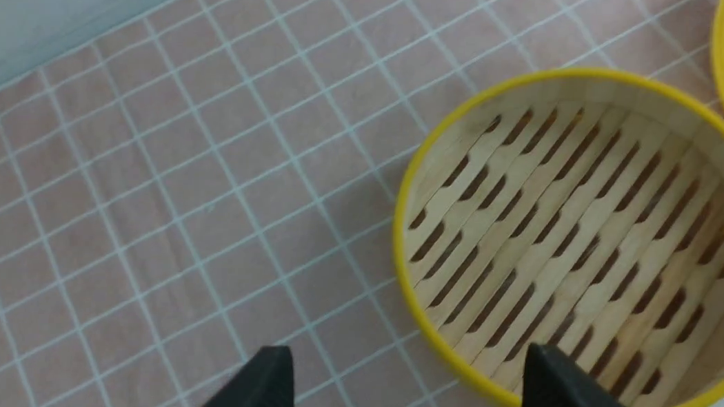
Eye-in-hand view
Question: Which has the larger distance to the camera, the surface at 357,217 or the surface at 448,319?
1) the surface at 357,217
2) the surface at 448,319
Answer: 1

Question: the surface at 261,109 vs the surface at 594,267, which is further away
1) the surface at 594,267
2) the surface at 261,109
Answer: 2

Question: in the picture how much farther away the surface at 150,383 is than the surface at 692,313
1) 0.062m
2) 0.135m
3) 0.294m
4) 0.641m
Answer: 1

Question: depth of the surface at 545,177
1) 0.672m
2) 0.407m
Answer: 2

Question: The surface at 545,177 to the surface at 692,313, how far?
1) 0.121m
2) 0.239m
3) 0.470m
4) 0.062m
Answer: 1

